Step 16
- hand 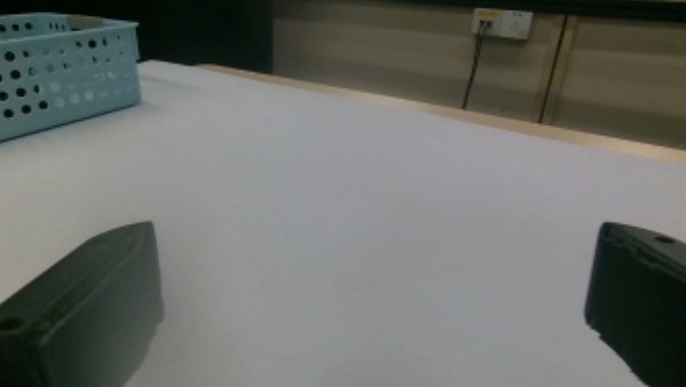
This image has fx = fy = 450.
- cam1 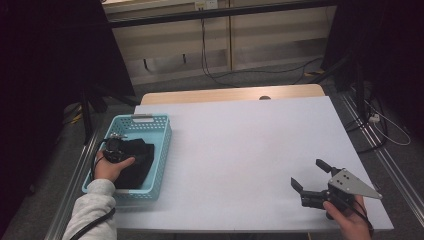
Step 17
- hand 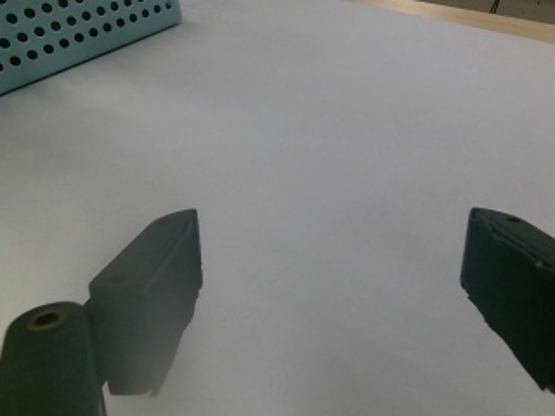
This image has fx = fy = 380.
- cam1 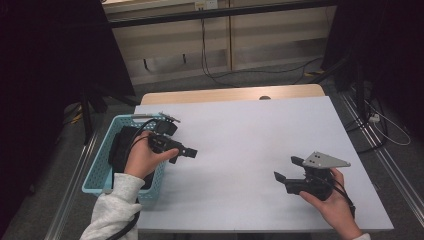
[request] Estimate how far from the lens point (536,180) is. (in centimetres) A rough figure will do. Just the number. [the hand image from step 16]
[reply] 35
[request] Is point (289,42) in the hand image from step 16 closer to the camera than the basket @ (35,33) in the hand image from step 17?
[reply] No.
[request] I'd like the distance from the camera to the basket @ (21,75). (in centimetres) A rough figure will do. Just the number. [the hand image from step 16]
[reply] 38
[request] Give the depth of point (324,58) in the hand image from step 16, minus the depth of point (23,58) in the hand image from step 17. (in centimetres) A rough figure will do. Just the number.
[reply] 140
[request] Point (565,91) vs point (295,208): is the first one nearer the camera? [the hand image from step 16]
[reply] No.
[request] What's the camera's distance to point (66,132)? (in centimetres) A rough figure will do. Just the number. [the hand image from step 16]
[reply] 41
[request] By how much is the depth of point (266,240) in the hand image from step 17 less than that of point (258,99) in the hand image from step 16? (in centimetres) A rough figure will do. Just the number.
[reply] 31
